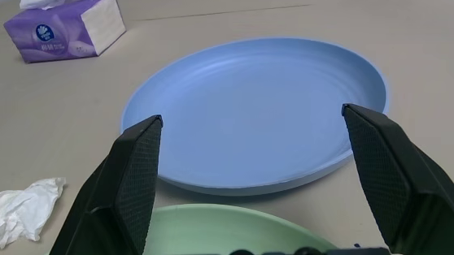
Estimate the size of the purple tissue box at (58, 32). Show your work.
Physical span ≈ 14.5 cm
Opposite edges: (15, 43), (121, 18)
Span in the image = √((121 − 15)² + (43 − 18)²) = 109 px
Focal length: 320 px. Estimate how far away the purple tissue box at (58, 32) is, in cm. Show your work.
Distance = focal length × physical span / span in the image = 320 × 14.5 / 109 = 42.6 cm
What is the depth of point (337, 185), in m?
0.177
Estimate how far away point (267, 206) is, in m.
0.172
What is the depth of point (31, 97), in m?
0.355
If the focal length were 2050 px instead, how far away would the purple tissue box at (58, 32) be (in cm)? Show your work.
Distance = focal length × physical span / span in the image = 2050 × 14.5 / 109 = 272.7 cm
